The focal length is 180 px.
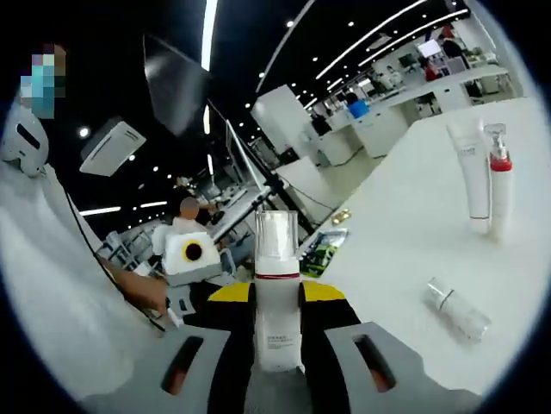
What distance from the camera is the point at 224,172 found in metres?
4.713

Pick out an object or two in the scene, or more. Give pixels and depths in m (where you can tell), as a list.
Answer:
- white bottle (275, 285): 0.103 m
- green packet (319, 251): 0.441 m
- white tube (472, 177)
- red-collared pump bottle (498, 179)

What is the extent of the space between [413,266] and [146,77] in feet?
3.255

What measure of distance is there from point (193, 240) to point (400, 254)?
0.332 m

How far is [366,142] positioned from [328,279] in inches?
114.98

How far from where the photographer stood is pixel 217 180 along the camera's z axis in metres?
4.694

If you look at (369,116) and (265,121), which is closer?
(369,116)

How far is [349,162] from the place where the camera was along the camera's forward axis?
3425 millimetres

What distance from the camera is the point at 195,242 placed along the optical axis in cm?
20.2

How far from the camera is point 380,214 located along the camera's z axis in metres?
0.399

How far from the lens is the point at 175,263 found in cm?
18.6

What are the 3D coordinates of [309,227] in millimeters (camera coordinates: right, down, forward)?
(144, 106, 792)

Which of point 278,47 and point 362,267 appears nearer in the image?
point 362,267

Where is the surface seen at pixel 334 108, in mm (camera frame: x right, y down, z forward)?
(1797, -2961, 4937)

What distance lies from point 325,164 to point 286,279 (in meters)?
4.401

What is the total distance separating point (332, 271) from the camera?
1.155 feet

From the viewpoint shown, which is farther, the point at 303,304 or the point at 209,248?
the point at 209,248

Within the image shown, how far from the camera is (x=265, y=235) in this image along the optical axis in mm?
109
